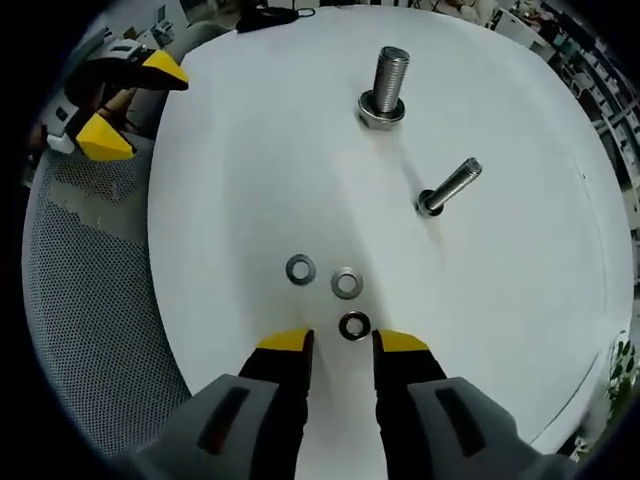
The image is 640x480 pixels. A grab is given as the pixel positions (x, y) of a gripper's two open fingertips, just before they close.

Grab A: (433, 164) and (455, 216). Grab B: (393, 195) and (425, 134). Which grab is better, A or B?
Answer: A

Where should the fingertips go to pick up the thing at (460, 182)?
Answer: [[416, 195], [473, 184]]

